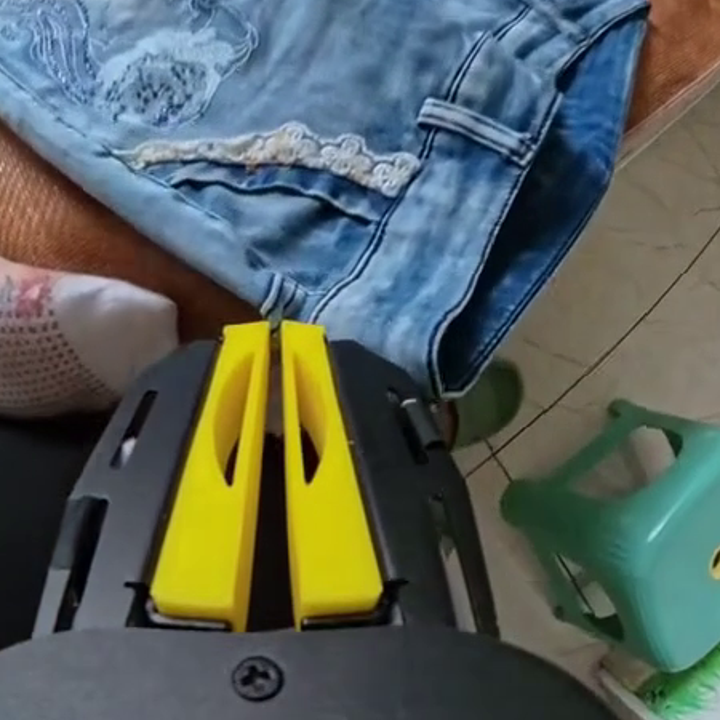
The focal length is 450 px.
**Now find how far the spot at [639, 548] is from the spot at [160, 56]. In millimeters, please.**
640

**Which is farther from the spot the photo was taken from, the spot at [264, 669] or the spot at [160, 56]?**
spot at [160, 56]

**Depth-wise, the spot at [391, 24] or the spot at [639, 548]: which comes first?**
spot at [391, 24]

